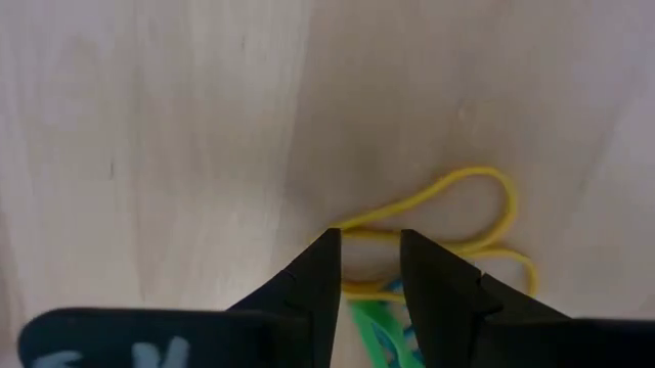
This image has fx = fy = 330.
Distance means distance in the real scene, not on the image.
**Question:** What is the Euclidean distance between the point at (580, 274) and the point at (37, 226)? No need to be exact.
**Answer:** 8 inches

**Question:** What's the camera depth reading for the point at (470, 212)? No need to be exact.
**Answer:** 4 inches

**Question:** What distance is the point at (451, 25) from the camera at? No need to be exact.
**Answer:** 4 inches

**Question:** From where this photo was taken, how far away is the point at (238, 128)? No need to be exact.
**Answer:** 4 inches

